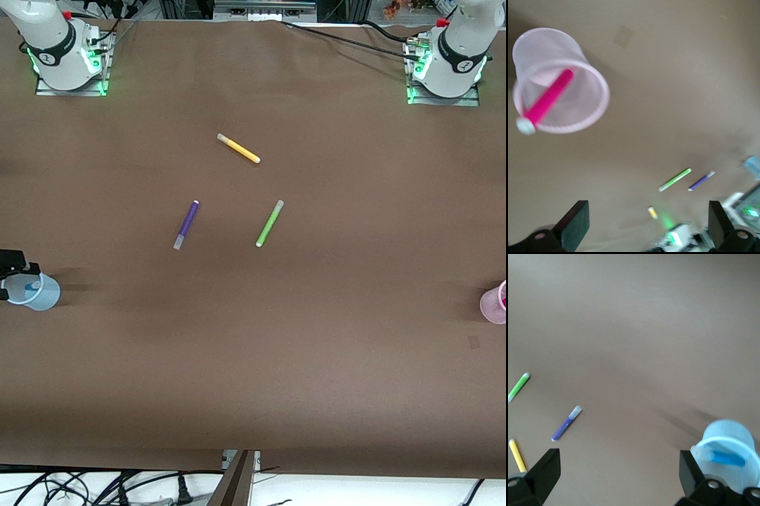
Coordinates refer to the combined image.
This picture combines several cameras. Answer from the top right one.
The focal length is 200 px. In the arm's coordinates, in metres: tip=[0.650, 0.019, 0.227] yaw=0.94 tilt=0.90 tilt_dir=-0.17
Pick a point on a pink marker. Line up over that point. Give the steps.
Pink marker: at (548, 100)
Where the gripper would land: (587, 88)
Gap right in the picture ~ -0.045 m
Gap up in the picture ~ 0.021 m (measured in the arm's xy plane; from this camera angle, the point appears below the landing spot)
Picture right, in the arm's axes = (cos(yaw), sin(yaw)) = (cos(0.94), sin(0.94)) = (0.590, 0.808)
Picture up, in the arm's axes = (-sin(yaw), cos(yaw)) = (-0.808, 0.590)
Move = gap right * picture right + gap up * picture up = -0.045 * (0.590, 0.808) + 0.021 * (-0.808, 0.590) = (-0.044, -0.024) m
New position = tip + move = (0.650, 0.019) + (-0.044, -0.024) = (0.606, -0.005) m
Distance to move = sqrt((-0.044)**2 + (-0.024)**2) = 0.050 m
Lined up before moving (within 0.02 m)? 0.050 >= 0.02, so no
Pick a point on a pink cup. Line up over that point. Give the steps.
Pink cup: at (590, 68)
Where the gripper would land: (587, 88)
Gap right in the picture ~ 0.007 m
Gap up in the picture ~ 0.048 m
Picture right, in the arm's axes = (cos(yaw), sin(yaw)) = (cos(0.94), sin(0.94)) = (0.590, 0.808)
Picture up, in the arm's axes = (-sin(yaw), cos(yaw)) = (-0.808, 0.590)
Move = gap right * picture right + gap up * picture up = 0.007 * (0.590, 0.808) + 0.048 * (-0.808, 0.590) = (-0.035, 0.034) m
New position = tip + move = (0.650, 0.019) + (-0.035, 0.034) = (0.615, 0.053) m
Distance to move = sqrt((-0.035)**2 + 0.034**2) = 0.049 m
Lined up before moving (within 0.02 m)? 0.049 >= 0.02, so no
